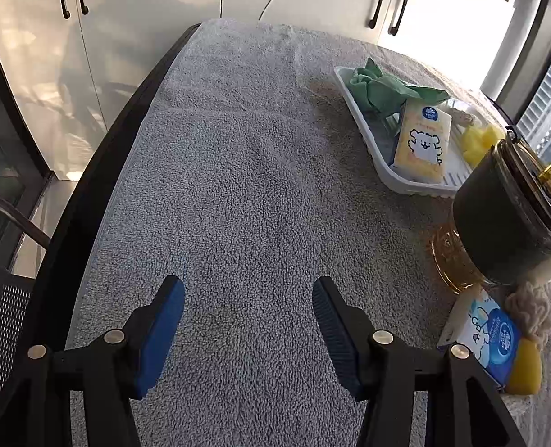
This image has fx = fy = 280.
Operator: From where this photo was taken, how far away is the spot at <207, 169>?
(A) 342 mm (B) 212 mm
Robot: (B)
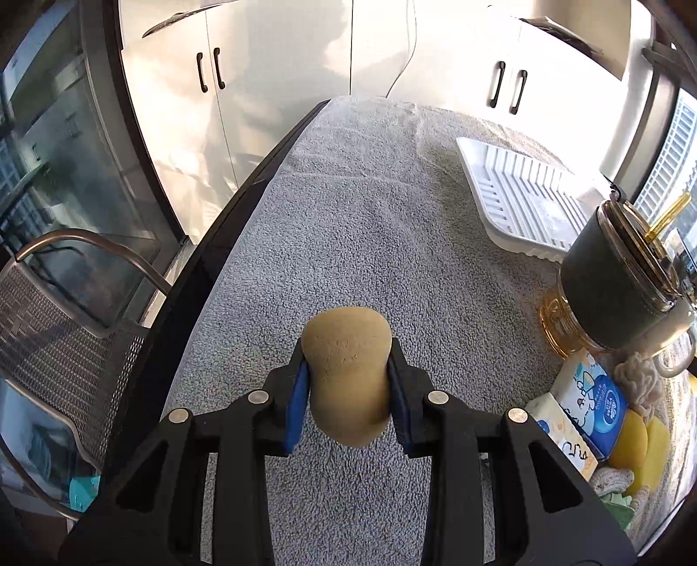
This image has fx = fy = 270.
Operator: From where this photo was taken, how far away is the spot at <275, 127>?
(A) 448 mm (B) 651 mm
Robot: (B)
